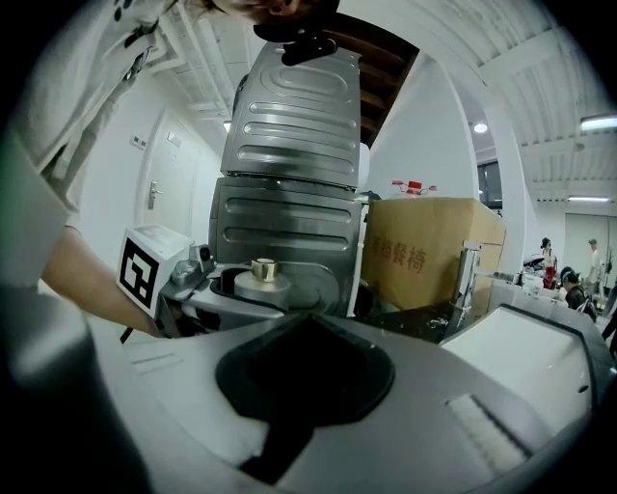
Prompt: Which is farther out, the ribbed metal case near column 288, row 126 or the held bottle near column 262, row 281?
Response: the ribbed metal case

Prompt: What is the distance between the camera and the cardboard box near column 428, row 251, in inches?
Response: approximately 16.3 in

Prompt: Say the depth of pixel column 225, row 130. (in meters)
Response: approximately 2.057 m

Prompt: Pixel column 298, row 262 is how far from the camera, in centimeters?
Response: approximately 47.3 cm

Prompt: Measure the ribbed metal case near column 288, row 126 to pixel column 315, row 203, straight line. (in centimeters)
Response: approximately 28.0 cm

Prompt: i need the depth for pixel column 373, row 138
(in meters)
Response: approximately 1.437 m

